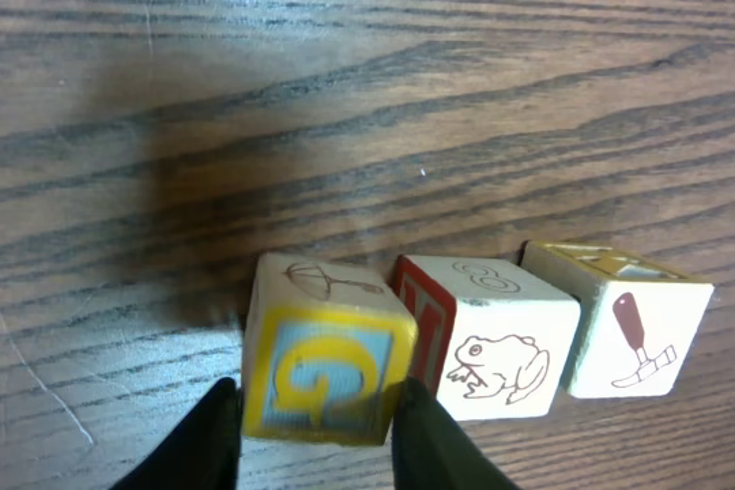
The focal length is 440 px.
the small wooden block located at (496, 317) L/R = right
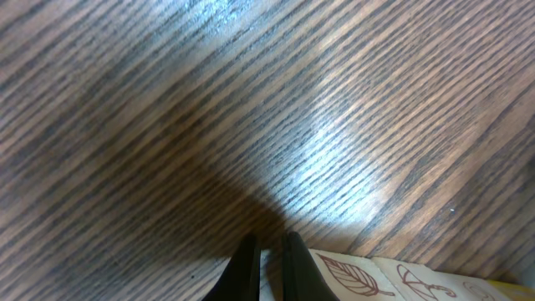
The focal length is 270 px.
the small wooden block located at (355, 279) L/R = right
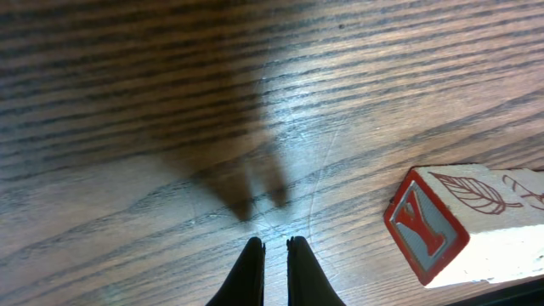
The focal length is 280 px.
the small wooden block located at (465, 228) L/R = right
